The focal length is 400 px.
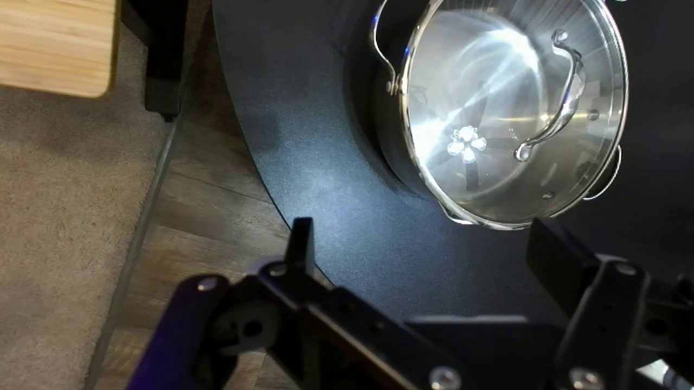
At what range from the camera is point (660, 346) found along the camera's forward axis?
11.5cm

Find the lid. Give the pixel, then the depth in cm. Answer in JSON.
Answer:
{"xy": [503, 108], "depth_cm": 49.4}

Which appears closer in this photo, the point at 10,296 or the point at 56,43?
the point at 56,43

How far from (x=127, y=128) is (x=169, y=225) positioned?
0.284 m

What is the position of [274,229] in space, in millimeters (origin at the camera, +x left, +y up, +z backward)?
(227, -102, -1204)

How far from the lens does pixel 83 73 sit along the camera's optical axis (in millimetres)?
384

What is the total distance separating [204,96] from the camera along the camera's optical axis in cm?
109.6

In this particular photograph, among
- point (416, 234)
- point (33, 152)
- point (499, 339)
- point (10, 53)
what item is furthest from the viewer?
point (33, 152)

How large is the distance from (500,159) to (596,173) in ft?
0.366

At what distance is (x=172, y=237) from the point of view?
1.130 meters

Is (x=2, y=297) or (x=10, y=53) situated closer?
(x=10, y=53)

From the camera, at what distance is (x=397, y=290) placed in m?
0.497

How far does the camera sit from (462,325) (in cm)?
9.6

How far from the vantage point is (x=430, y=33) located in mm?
459

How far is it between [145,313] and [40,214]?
37.7 cm

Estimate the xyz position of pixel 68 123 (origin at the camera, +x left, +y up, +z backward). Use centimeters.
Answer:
(72.2, 18.7, -102.5)

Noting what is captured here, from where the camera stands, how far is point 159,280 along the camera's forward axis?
113.8 centimetres
